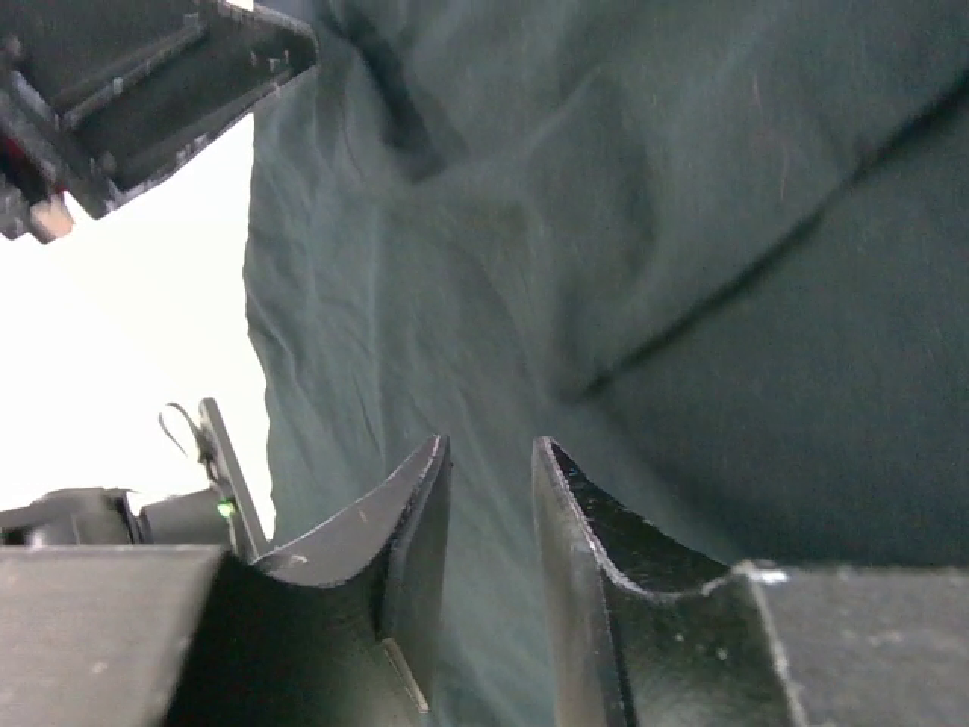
How distant is the black cloth at [651, 234] from the gripper fingertips? Use millimetres. A rough figure will do. -> 63 millimeters
